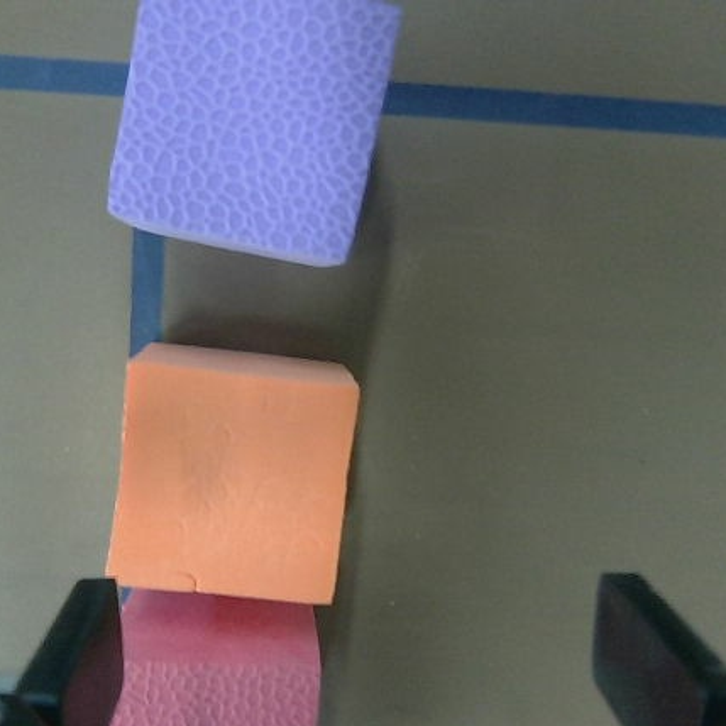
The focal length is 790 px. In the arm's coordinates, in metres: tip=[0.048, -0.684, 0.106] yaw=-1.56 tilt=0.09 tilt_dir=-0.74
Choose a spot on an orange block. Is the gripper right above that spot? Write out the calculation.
Orange block: at (239, 439)
Going straight down, the gripper lands at: (337, 525)
Gap right in the picture ≈ -0.025 m
Gap up in the picture ≈ 0.024 m
Picture right, in the arm's axes = (cos(yaw), sin(yaw)) = (cos(-1.56), sin(-1.56)) = (0.011, -1.000)
Picture up, in the arm's axes = (-sin(yaw), cos(yaw)) = (1.000, 0.011)
Move = gap right × picture right + gap up × picture up = -0.025 × (0.011, -1.000) + 0.024 × (1.000, 0.011) = (0.024, 0.025) m
New position = tip + move = (0.048, -0.684) + (0.024, 0.025) = (0.072, -0.659) m
Distance to move = √(0.024² + 0.025²) = 0.035 m
Lined up (within 0.02 m)? 0.035 ≥ 0.02, so no
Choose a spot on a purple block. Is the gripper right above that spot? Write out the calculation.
Purple block: at (254, 97)
Going straight down, the gripper lands at: (337, 525)
Gap right in the picture ≈ -0.019 m
Gap up in the picture ≈ 0.105 m
Picture right, in the arm's axes = (cos(yaw), sin(yaw)) = (cos(-1.56), sin(-1.56)) = (0.011, -1.000)
Picture up, in the arm's axes = (-sin(yaw), cos(yaw)) = (1.000, 0.011)
Move = gap right × picture right + gap up × picture up = -0.019 × (0.011, -1.000) + 0.105 × (1.000, 0.011) = (0.105, 0.020) m
New position = tip + move = (0.048, -0.684) + (0.105, 0.020) = (0.153, -0.664) m
Distance to move = √(0.105² + 0.020²) = 0.107 m
Lined up (within 0.02 m)? 0.107 ≥ 0.02, so no
